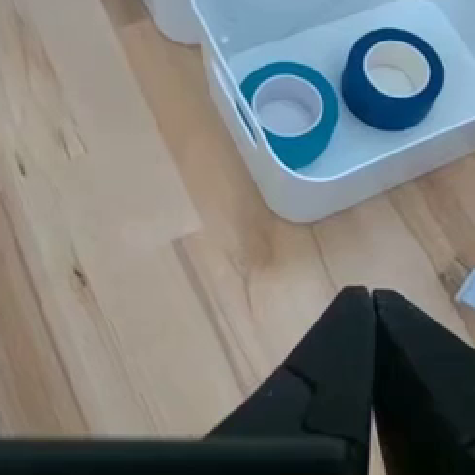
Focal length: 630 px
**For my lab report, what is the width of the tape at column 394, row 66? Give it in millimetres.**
59 mm

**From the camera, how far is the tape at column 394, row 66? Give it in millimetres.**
396 mm

